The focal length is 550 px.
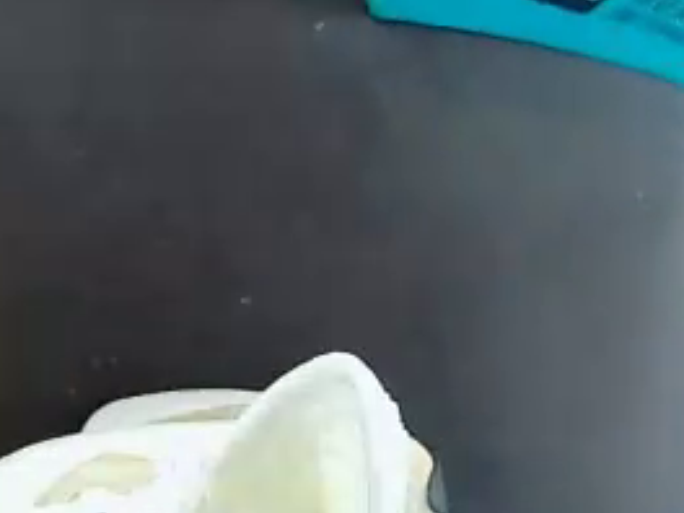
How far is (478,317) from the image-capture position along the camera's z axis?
0.255 meters

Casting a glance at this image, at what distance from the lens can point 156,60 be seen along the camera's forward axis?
233 millimetres

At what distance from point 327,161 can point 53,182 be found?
0.122 m

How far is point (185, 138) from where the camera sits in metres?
0.227

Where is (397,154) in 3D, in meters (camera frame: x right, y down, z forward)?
(0.027, -0.050, 0.264)

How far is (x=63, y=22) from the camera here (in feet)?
0.727

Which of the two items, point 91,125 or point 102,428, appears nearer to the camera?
point 102,428

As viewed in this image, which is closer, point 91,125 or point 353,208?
point 91,125

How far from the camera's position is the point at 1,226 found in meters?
0.189

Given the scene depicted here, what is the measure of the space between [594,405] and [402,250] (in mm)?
139

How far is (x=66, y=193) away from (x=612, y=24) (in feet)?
1.100

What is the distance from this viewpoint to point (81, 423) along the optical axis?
0.595 ft

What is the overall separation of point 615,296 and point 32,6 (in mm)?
354

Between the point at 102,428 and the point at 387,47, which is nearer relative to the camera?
the point at 102,428

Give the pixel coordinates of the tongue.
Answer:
(330, 444)

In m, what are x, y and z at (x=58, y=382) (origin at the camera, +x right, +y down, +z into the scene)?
(-0.107, 0.044, 0.182)

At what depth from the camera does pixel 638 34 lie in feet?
1.057

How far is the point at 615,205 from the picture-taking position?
317 mm
